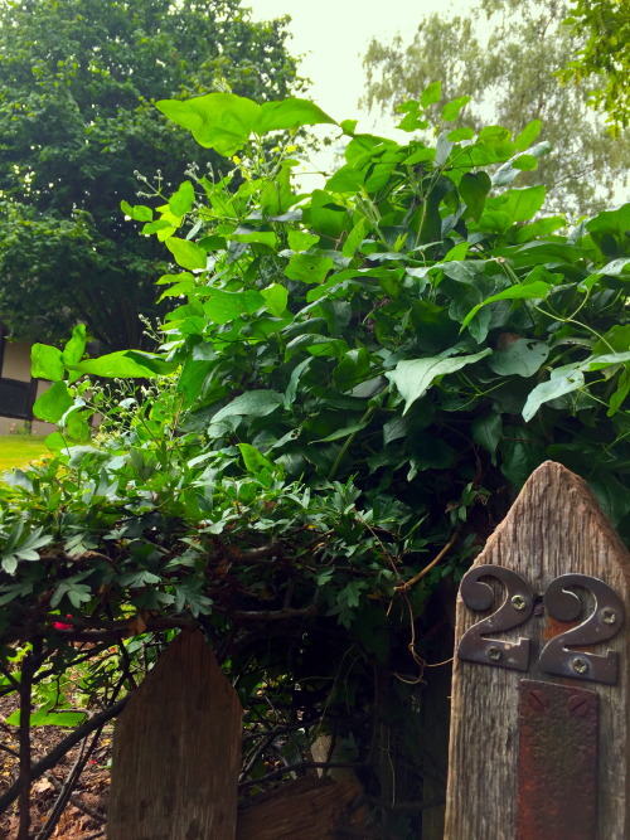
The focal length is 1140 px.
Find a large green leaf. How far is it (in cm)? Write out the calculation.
Location: (214, 120)
Opposite edges: (156, 106), (253, 127)
Size in the image = √((253 - 156)² + (127 - 106)²) = 99 px
Physical size ≈ 7.5 cm
Distance from the camera = focal length · physical size / size in the image = 1140 · 7.5 / 99 = 86.4 cm
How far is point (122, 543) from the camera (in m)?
0.70
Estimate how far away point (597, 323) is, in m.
0.86
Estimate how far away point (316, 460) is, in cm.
85.3
